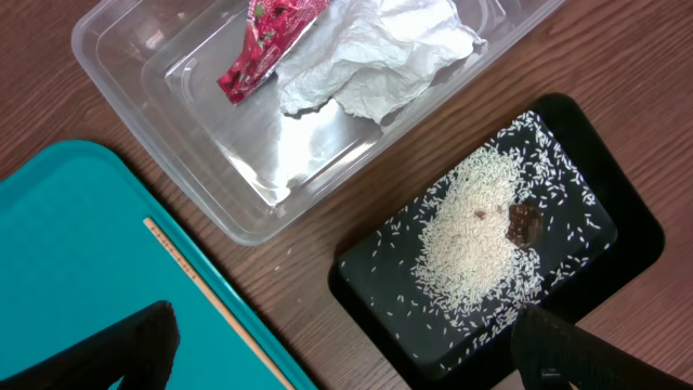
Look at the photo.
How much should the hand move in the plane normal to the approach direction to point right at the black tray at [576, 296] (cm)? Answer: Right 23.0 cm, then down 16.6 cm
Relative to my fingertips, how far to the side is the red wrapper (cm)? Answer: Left 5.3 cm
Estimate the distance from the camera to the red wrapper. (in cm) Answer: About 28.5 cm
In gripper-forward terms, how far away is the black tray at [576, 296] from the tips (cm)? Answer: About 20.2 cm
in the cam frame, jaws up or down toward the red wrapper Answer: Up
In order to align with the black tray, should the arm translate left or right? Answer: Right
